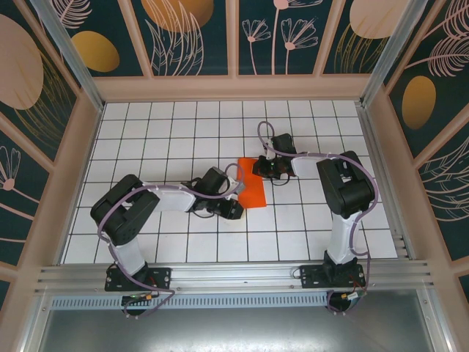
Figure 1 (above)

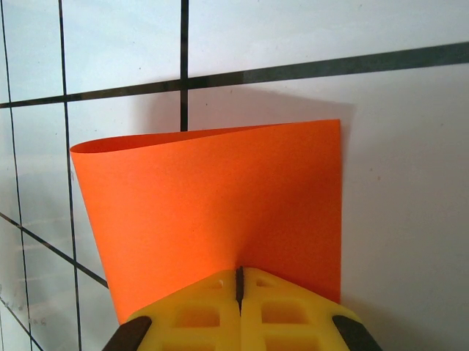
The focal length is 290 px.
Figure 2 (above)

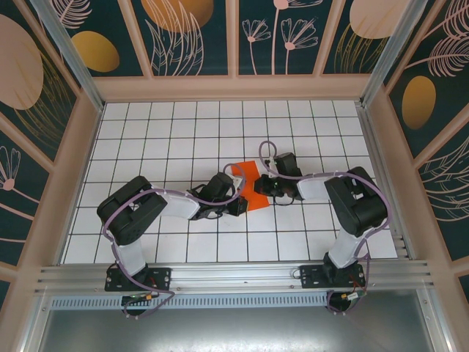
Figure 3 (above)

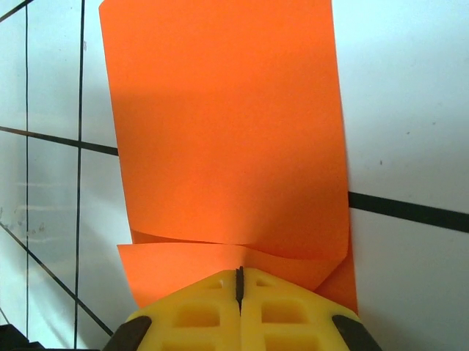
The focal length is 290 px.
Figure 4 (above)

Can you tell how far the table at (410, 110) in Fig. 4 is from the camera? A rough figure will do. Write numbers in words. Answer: Six centimetres.
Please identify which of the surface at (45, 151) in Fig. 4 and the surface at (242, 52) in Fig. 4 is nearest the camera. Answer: The surface at (242, 52) in Fig. 4.
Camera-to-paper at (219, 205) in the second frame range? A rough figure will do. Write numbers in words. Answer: Eight centimetres.
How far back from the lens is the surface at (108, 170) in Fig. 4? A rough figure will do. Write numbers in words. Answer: Fifteen centimetres.
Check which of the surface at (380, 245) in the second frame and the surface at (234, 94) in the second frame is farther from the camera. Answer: The surface at (234, 94) in the second frame.
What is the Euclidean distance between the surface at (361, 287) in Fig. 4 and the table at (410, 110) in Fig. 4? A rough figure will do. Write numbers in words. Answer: Four centimetres.
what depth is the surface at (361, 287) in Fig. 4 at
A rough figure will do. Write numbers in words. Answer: Seven centimetres.
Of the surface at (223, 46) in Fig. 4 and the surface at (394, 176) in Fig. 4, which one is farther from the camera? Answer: The surface at (223, 46) in Fig. 4.
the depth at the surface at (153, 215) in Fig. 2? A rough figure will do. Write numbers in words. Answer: Ten centimetres.
